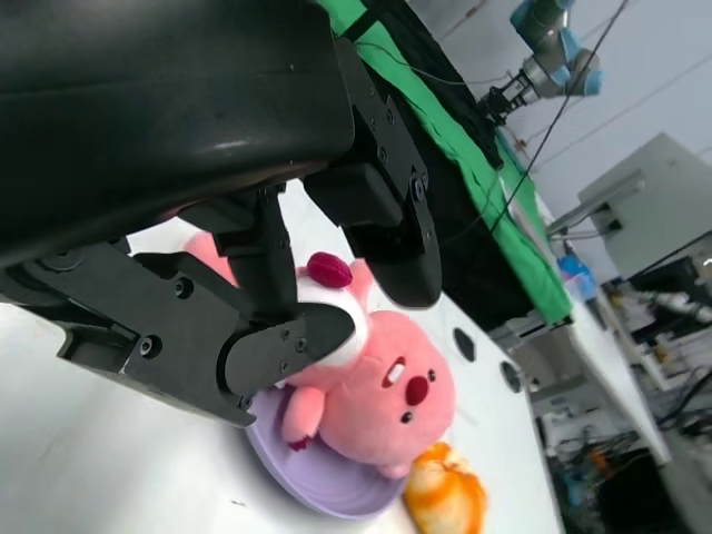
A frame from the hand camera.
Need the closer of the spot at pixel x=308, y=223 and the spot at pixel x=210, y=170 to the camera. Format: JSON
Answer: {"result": "spot at pixel x=210, y=170"}
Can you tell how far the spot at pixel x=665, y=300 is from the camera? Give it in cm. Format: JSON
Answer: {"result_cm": 203.3}
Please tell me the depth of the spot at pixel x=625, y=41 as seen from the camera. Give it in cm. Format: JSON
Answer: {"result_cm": 170.3}
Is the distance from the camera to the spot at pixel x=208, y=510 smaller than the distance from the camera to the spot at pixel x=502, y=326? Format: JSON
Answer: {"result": true}
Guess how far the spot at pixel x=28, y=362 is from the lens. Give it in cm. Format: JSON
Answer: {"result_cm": 23.3}
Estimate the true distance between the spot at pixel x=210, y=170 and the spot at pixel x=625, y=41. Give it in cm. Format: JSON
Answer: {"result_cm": 212.9}
